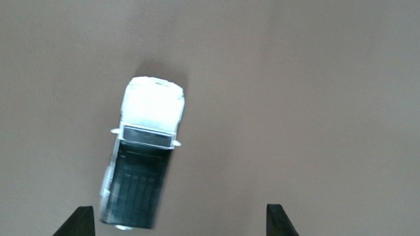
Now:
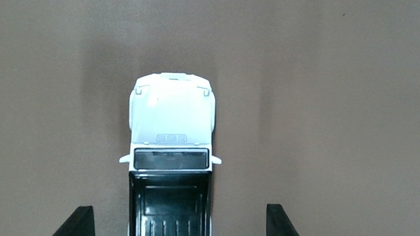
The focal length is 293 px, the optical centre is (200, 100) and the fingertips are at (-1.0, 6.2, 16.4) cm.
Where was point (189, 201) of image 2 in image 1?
[153, 165]
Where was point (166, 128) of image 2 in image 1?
[147, 116]
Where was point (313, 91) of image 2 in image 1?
[253, 109]
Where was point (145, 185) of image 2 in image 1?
[127, 150]
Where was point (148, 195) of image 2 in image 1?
[127, 156]
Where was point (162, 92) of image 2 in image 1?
[149, 90]
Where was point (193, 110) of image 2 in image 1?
[167, 107]
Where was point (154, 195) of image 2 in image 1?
[131, 158]
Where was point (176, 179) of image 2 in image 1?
[148, 150]
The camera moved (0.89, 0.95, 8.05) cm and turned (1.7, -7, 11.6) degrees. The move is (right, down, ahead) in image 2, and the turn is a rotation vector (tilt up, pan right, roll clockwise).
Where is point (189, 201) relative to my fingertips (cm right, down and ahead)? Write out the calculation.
Same point in image 1: (153, 165)
Lens distortion: small
With the camera's turn undone = (153, 165) rotated by (-1.7, 7, -11.6) degrees = (204, 178)
Shift in y = 178 - 201 = -23 px
Pixels from centre = 178 - 100 = 78 px
Depth = (focal length · move down - pixels from centre · move ahead) / shift = (293 · 0.95 - 78 · 8.05) / (-23) = (278.35 - 627.9) / (-23) = -349.55 / (-23) = 15.2 cm
Right of the camera = (x - centre x) · depth / focal length = (189 - 200) · 15.2 / 293 = -0.6 cm
Down from the camera = (y - centre y) · depth / focal length = (201 - 100) · 15.2 / 293 = 5.2 cm
Offset = (right, down, depth) - fingertips = (-0.6, 5.2, 15.2) - (-1.0, 6.2, 16.4) = (0.4, -1.0, -1.2) cm
Between the fingers? maybe
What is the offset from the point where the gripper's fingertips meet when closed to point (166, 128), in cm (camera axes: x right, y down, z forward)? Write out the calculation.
Same point in image 1: (147, 116)
Lens distortion: small
With the camera's turn undone = (147, 116) rotated by (-1.7, 7, -11.6) degrees = (188, 131)
Shift in x = 188 - 166 = 22 px
Pixels from centre = 188 - 200 = -12 px
Depth = (focal length · move right - pixels from centre · move ahead) / shift = (293 · 0.89 - (-12) · 8.05) / 22 = (260.77 - (-96.6)) / 22 = 357.37 / 22 = 16.2 cm
Right of the camera = (x - centre x) · depth / focal length = (166 - 200) · 16.2 / 293 = -1.9 cm
Down from the camera = (y - centre y) · depth / focal length = (128 - 100) · 16.2 / 293 = 1.5 cm
Offset = (right, down, depth) - fingertips = (-1.9, 1.5, 16.2) - (-1.0, 6.2, 16.4) = (-0.9, -4.7, -0.2) cm
Between the fingers? no
